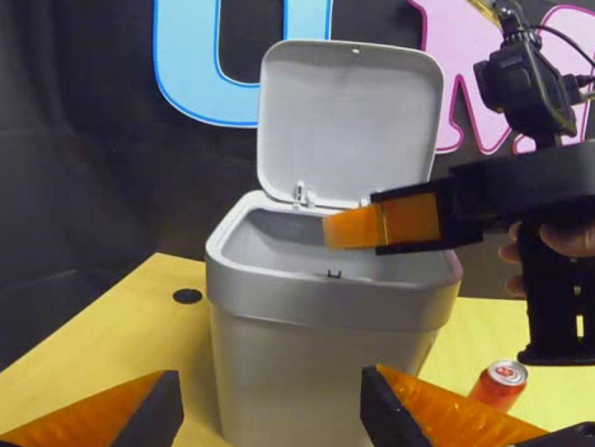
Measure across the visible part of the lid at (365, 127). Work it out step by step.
Physical span: about 19.2 cm
Opposite edges: (260, 120), (436, 132)
Span in pixels = sqrt((436 - 260)^2 + (132 - 120)^2) = 176 px
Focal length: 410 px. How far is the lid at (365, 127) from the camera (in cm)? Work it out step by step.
Distance = focal length * physical span / span in pixels = 410 * 19.2 / 176 = 44.7 cm
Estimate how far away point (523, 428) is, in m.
0.08
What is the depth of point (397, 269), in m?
0.46
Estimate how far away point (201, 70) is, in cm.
60.6
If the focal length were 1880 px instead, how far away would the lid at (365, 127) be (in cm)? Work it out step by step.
Distance = focal length * physical span / span in pixels = 1880 * 19.2 / 176 = 205.1 cm
